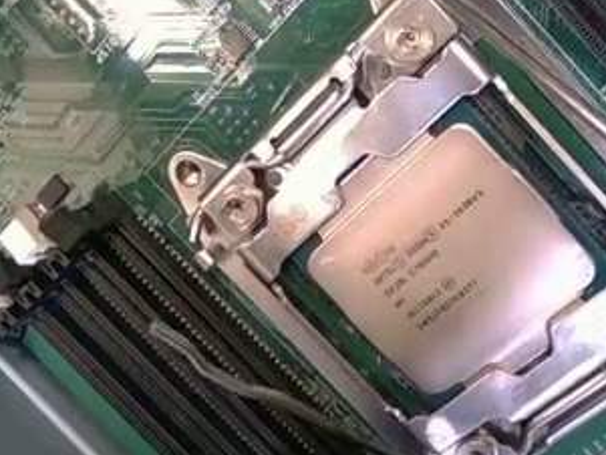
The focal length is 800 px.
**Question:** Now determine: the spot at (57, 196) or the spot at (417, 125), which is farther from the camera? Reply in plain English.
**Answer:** Of the spot at (57, 196) and the spot at (417, 125), the camera is farther from the spot at (57, 196).

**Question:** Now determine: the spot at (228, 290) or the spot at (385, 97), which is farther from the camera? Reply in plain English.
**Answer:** Of the spot at (228, 290) and the spot at (385, 97), the camera is farther from the spot at (228, 290).

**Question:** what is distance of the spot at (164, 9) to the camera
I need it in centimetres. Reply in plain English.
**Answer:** The estimated depth of the spot at (164, 9) from the camera is 15.8cm.

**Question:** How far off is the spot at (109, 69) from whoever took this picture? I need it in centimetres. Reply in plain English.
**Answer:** The spot at (109, 69) has a depth from the camera of 16.4cm.

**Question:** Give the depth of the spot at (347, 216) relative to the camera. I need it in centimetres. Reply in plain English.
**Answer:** Relative to the camera, the spot at (347, 216) sits at a depth of 15.2cm.

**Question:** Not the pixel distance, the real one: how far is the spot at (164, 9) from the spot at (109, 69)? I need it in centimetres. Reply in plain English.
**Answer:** Straight-line distance, the spot at (164, 9) to the spot at (109, 69): 1.7cm.

